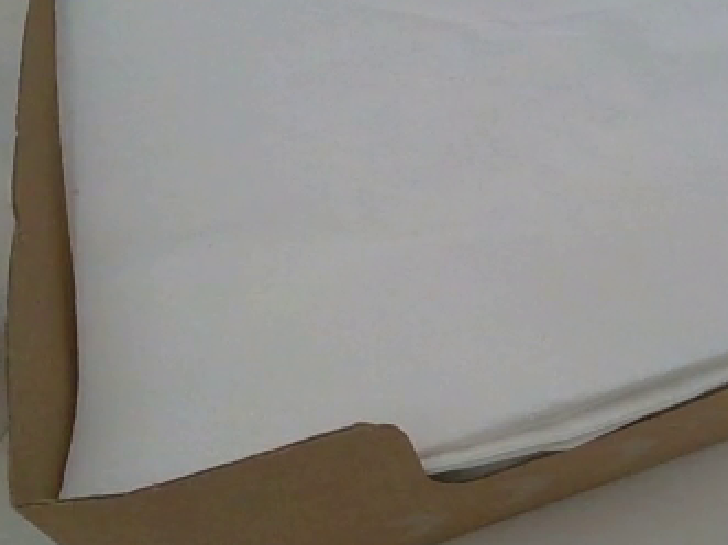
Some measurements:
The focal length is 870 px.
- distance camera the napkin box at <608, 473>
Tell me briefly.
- Roughly 16.8 cm from the viewpoint.
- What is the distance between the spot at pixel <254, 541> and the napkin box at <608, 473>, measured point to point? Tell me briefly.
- Estimated: 7.0 cm.
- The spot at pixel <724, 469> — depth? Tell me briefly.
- The depth is 16.9 cm.
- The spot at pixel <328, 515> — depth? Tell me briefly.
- 15.2 cm or so.
